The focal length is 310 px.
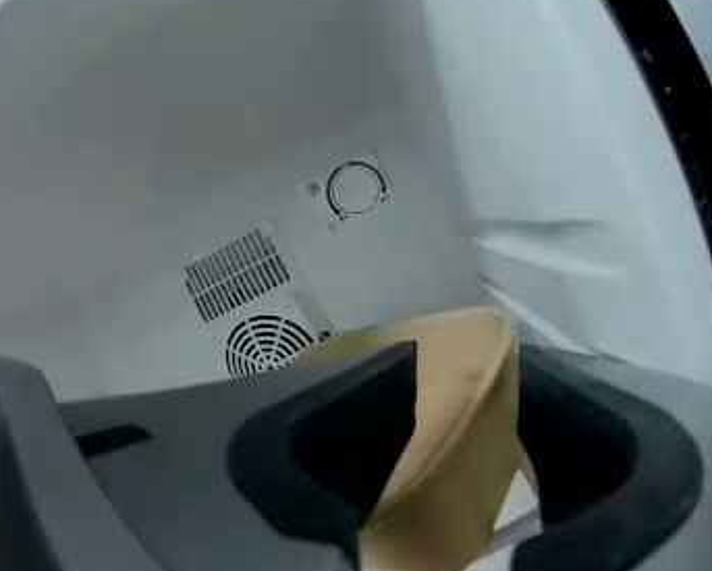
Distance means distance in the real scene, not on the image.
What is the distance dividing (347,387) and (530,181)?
2.70 inches

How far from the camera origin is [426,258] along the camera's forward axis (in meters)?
0.247

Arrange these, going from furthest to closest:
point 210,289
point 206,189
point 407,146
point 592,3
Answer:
point 210,289
point 206,189
point 407,146
point 592,3

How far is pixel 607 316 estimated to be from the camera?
0.065m

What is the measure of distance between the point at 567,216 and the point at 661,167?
2.7 cm

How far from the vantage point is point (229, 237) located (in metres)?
0.270

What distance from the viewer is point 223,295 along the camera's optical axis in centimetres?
28.1

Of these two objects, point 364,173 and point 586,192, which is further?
point 364,173

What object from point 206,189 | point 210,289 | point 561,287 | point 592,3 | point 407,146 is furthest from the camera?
point 210,289

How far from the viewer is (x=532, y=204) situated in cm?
7.3

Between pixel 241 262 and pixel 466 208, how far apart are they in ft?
0.638

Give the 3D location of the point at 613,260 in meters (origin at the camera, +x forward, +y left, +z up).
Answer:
(0.051, -0.052, 0.002)

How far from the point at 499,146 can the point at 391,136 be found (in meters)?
0.172

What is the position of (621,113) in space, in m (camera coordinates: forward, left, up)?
(0.033, -0.042, 0.027)

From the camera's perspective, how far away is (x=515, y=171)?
71 millimetres

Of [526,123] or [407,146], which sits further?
[407,146]

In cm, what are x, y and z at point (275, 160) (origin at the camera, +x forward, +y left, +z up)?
(23.9, 6.6, 9.2)

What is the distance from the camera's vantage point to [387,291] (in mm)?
258

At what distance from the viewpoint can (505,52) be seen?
0.047m

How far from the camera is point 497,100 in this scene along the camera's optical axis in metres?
0.060

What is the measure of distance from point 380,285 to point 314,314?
0.193 feet

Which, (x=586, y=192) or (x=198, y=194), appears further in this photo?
(x=198, y=194)

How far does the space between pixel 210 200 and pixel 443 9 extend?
241 mm
